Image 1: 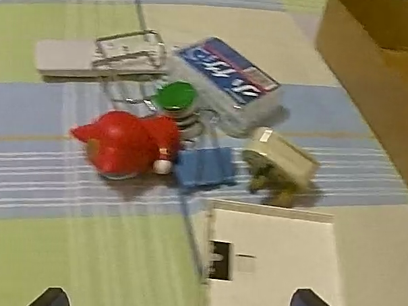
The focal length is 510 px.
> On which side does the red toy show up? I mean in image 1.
Left.
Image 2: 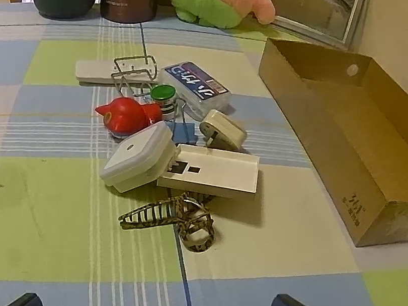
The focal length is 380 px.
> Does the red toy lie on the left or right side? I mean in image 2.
Left.
